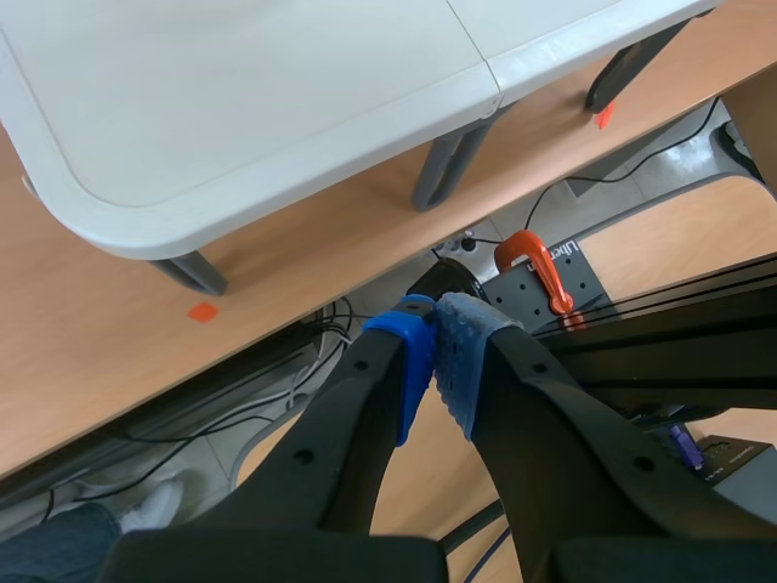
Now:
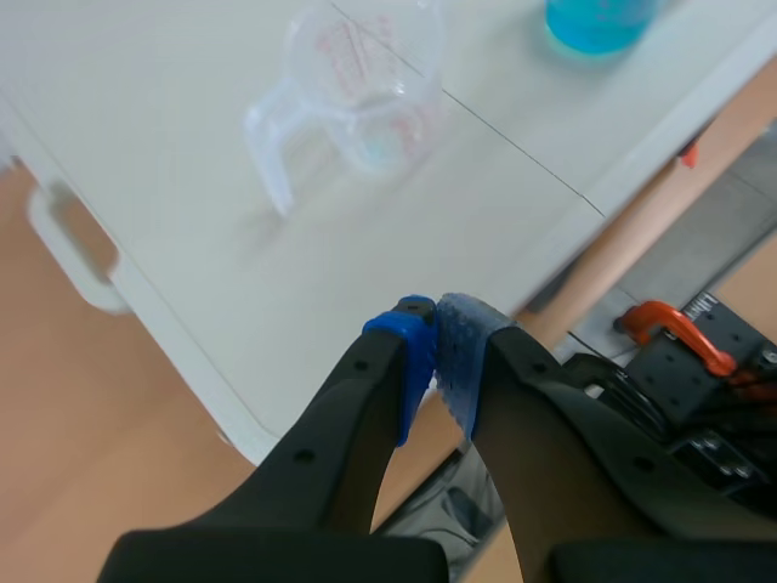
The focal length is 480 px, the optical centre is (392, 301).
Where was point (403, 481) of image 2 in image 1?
[238, 334]
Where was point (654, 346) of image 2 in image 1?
[513, 272]
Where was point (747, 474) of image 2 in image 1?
hidden
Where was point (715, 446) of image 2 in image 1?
hidden
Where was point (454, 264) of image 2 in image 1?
[340, 84]
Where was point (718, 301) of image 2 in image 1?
[578, 249]
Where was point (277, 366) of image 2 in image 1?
[112, 124]
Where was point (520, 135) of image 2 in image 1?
out of view
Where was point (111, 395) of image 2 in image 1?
out of view
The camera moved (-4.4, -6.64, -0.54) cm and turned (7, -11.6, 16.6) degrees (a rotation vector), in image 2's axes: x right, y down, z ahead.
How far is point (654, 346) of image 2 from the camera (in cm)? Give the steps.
In image 1: (513, 272)
Lens distortion: small
Without the rotation = (513, 272) rotated by (-7, 11.6, -16.6) degrees = (615, 280)
Disparity in y = 280 - 346 = -66 px
Pixels from centre = 280 - 301 = -21 px
Depth = (focal length * move down - pixels from centre * move ahead) / disparity = (480 * (-6.64) - (-21) * (-0.54)) / (-66) = (-3187.2 - 11.34) / (-66) = -3198.54 / (-66) = 48.5 cm
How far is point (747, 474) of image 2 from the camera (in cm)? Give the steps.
In image 1: hidden, so can't triangulate
Depth ≈ 38.9 cm
